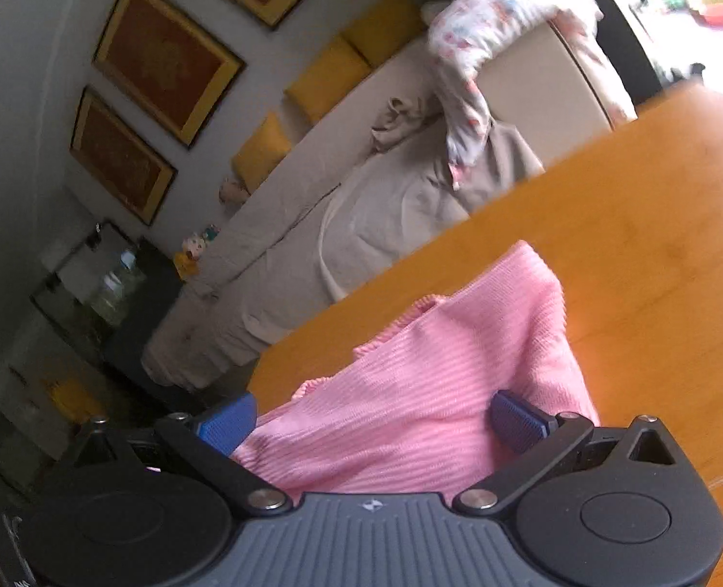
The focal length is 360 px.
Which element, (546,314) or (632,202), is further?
(632,202)

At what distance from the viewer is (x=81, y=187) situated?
2341mm

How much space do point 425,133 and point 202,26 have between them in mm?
1380

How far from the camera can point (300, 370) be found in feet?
1.13

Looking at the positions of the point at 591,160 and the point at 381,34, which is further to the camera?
the point at 381,34

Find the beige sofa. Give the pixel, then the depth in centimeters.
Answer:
[369,213], 93.2 centimeters

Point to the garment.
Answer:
(417, 392)

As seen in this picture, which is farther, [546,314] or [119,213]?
[119,213]

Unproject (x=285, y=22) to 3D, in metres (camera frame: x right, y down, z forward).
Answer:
(-0.354, -1.236, 1.279)

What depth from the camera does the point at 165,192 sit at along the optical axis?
2148mm

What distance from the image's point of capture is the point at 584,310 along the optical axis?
15.0 cm

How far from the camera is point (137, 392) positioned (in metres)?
2.19

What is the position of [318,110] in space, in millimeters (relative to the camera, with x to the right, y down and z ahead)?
(-196, -810, 1444)

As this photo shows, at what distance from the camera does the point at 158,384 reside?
2.09m

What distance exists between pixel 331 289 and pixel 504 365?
949mm

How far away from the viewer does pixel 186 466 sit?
6.6 cm

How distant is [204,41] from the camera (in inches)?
54.71

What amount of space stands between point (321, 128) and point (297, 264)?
2.199ft

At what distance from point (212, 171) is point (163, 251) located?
3.290ft
